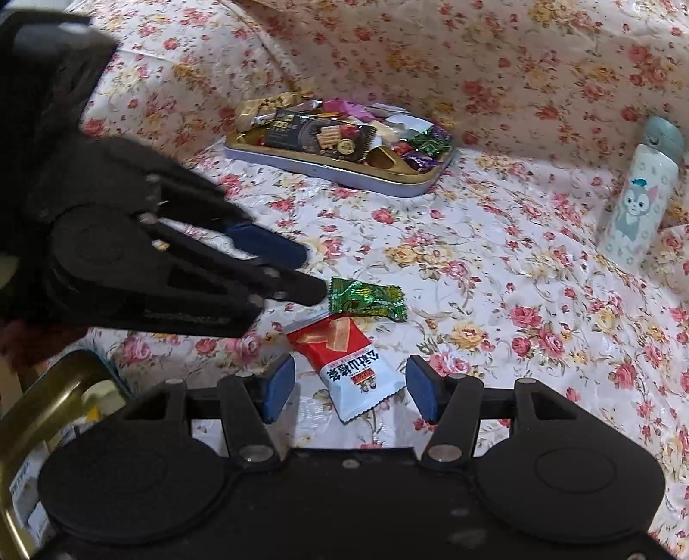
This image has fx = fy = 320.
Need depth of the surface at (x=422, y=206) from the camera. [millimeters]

332

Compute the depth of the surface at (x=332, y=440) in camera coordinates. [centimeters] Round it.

17

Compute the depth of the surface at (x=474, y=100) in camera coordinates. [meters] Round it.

0.38

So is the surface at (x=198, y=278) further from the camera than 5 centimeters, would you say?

yep

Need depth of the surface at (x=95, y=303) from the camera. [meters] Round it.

0.07

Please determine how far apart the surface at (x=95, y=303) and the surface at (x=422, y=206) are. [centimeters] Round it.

31

